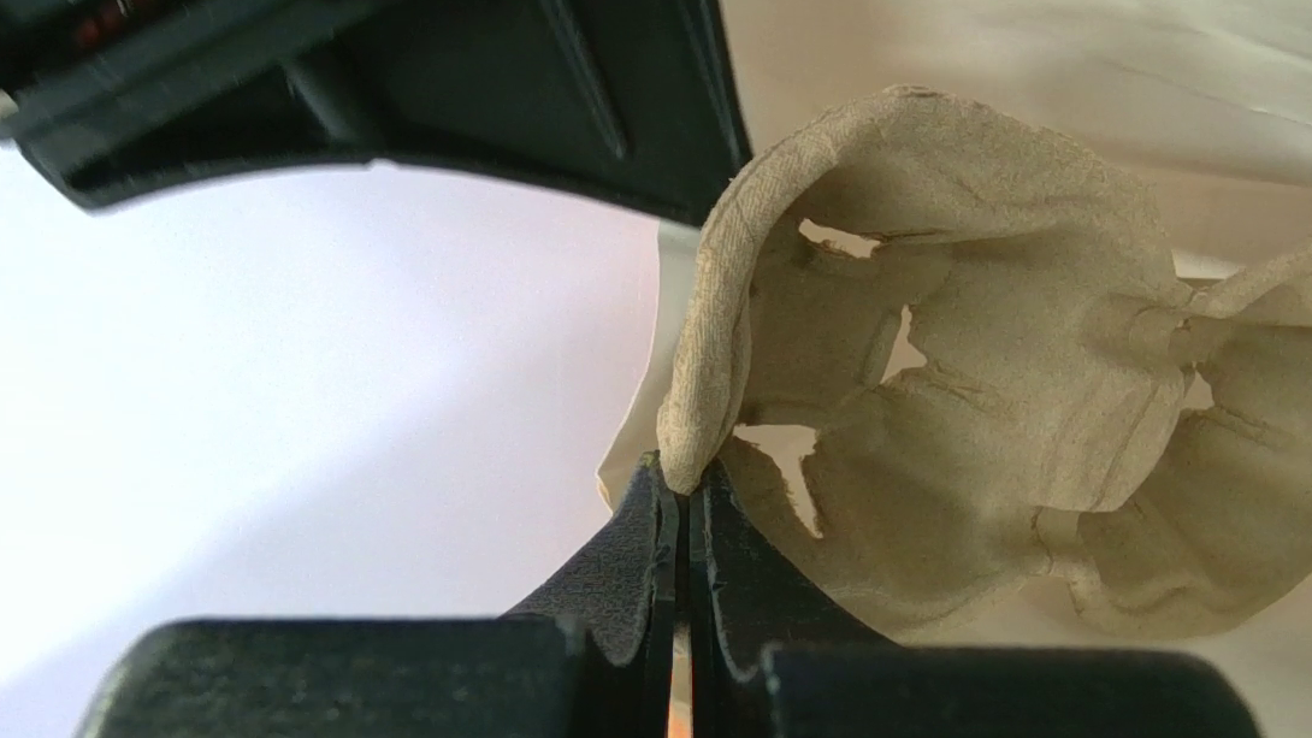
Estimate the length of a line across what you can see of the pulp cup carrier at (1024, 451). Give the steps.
True span ≈ 9.2 cm
Endpoints: (970, 604), (1124, 175)
Span in pixels = √((1124 − 970)² + (604 − 175)²) = 456 px
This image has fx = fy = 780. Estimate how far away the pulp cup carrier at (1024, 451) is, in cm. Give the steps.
Distance = focal length × true span / span in pixels = 780 × 9.2 / 456 = 15.7 cm
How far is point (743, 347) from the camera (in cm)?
13.1
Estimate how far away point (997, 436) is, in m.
0.175
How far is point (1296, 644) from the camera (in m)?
0.312
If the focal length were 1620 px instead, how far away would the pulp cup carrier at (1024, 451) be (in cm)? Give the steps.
Distance = focal length × true span / span in pixels = 1620 × 9.2 / 456 = 32.7 cm
